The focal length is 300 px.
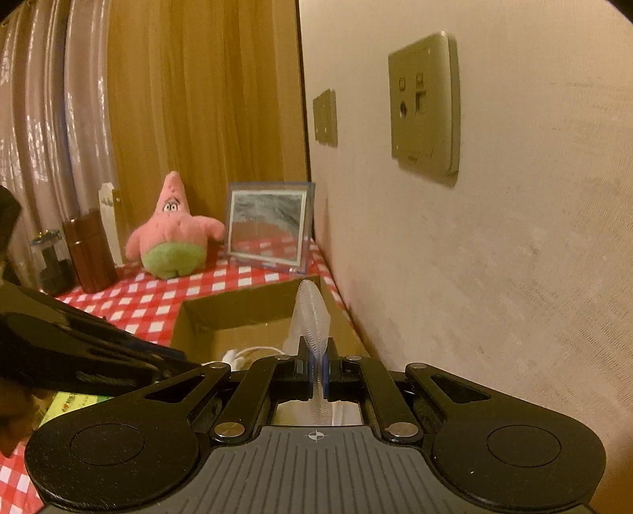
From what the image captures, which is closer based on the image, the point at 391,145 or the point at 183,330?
the point at 391,145

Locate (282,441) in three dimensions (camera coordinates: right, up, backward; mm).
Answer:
(-7, -36, -56)

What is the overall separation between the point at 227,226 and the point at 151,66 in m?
0.475

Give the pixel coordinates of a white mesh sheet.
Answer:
[311,312]

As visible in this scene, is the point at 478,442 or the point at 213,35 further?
the point at 213,35

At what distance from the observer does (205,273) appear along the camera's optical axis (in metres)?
0.624

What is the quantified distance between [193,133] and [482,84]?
0.687 m

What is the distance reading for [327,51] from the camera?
14.22 inches

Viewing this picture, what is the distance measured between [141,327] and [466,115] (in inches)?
21.39

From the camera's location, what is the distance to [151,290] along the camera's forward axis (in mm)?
572

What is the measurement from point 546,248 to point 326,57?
44.0 cm

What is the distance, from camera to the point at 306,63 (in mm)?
562

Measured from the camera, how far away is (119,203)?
1020 millimetres

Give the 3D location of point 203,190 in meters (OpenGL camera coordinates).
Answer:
(-0.286, 0.207, -0.689)

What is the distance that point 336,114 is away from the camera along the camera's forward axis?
15.08 inches

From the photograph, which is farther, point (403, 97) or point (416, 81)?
point (403, 97)

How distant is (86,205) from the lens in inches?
53.13

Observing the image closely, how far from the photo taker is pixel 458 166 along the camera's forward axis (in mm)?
143
